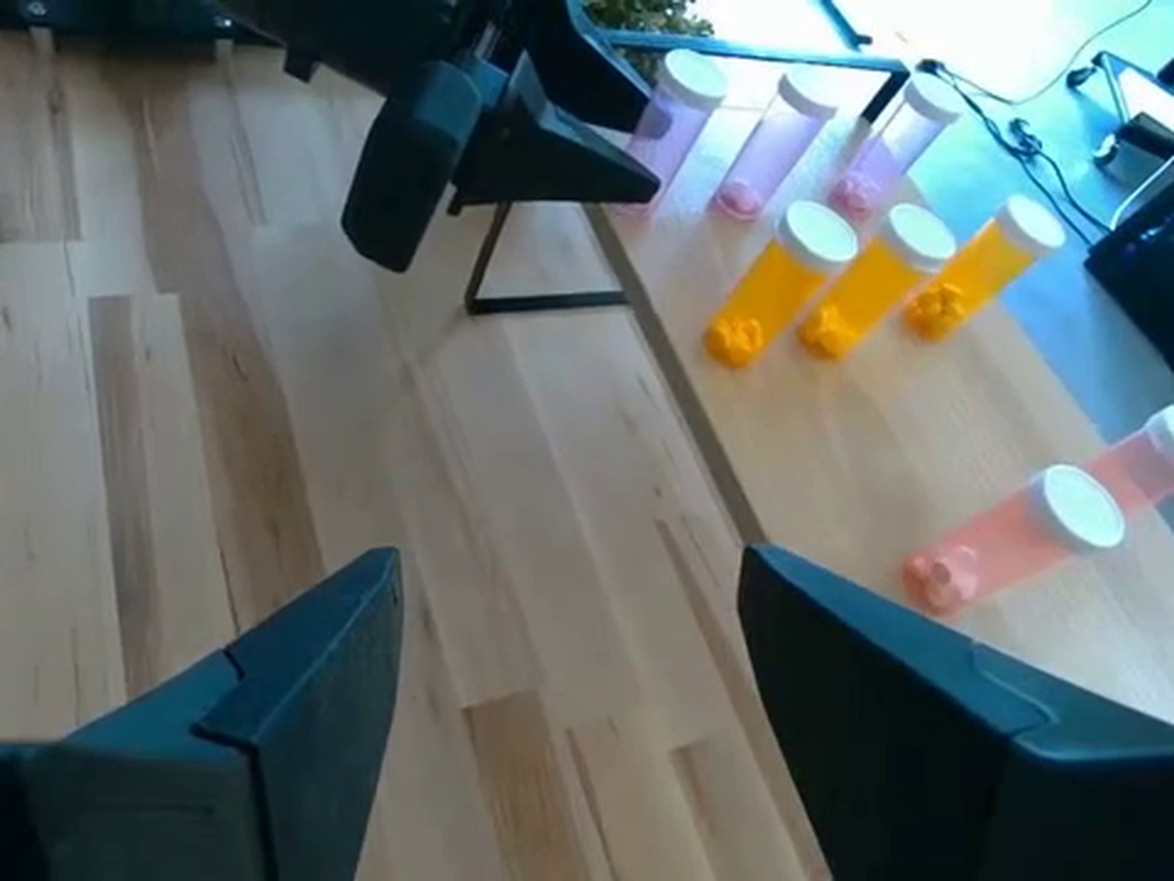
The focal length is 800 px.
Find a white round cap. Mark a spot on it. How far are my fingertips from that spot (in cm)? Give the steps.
Where the fingertips would meet: at (587, 578), depth: about 10.9 cm
White round cap: at (1072, 502), depth: about 23.1 cm
Ahead = object depth - fingertip depth = 23.1 - 10.9 = 12.2 cm
Right of the fingertips: about 15.4 cm
Down from the fingertips: about -0.1 cm
Total distance = sqrt(ahead^2 + right^2 + down^2) = sqrt(12.2^2 + 15.4^2 + (-0.1)^2) = 19.6 cm
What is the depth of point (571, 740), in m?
0.361
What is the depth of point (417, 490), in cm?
40.5
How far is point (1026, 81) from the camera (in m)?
2.996
